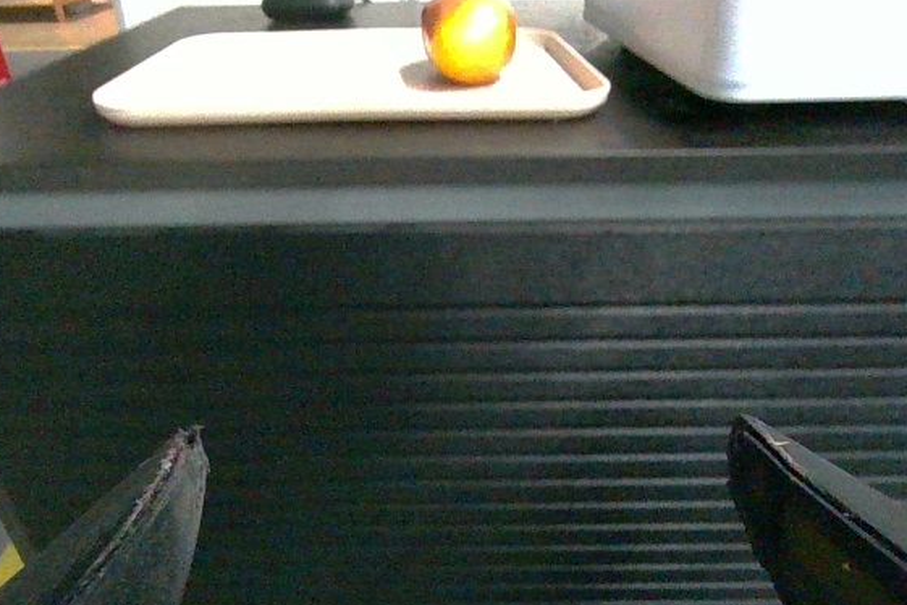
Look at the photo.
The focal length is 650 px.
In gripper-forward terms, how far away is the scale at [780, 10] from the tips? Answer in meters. 0.255 m
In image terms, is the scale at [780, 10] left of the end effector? No
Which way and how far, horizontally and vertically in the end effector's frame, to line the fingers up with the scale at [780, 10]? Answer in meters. Right 0.169 m, up 0.030 m
